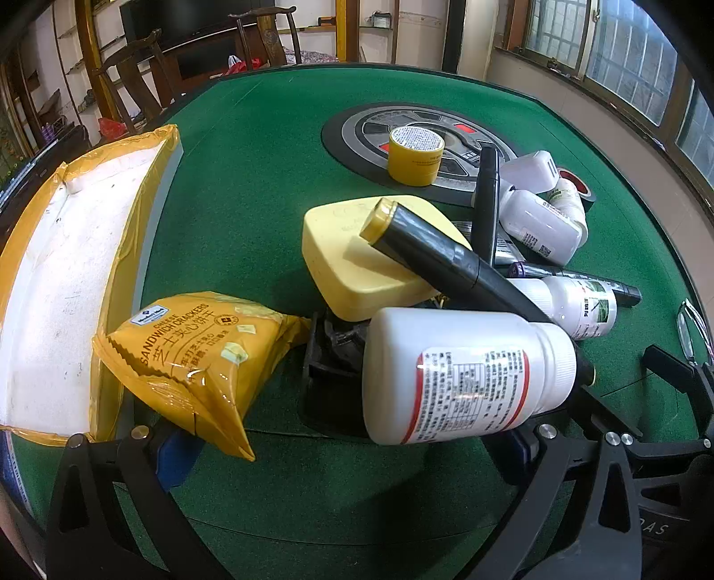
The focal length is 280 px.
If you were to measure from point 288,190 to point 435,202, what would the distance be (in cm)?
10.8

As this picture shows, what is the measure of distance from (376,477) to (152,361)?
0.096 metres

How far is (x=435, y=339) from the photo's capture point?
0.064 m

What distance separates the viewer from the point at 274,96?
332mm

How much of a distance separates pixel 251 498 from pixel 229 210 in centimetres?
18.2

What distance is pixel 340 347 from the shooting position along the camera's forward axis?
9.8 centimetres

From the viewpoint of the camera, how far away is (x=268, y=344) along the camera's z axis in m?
0.089

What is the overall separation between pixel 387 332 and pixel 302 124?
28.4 cm

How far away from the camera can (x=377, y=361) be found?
0.067 metres

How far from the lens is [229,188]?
0.654 feet

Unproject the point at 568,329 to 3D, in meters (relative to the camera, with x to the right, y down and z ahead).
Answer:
(0.109, 0.017, 0.100)

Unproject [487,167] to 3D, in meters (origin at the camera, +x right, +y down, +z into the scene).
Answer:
(0.088, -0.077, 0.138)

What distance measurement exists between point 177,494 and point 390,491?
10.0cm

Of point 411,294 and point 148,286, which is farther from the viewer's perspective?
point 148,286

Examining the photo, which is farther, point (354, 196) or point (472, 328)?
point (354, 196)

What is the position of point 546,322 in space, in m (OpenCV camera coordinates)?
(0.082, 0.011, 0.089)

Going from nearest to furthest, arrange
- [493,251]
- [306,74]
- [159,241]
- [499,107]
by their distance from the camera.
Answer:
[493,251]
[159,241]
[499,107]
[306,74]

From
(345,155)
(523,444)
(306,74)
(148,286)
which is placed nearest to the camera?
(523,444)

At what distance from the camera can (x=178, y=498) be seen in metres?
0.086

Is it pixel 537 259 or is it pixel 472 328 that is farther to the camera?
pixel 537 259

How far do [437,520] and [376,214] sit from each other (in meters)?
0.126

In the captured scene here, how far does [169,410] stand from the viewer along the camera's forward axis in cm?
6.2

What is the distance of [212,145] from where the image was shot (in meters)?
0.247
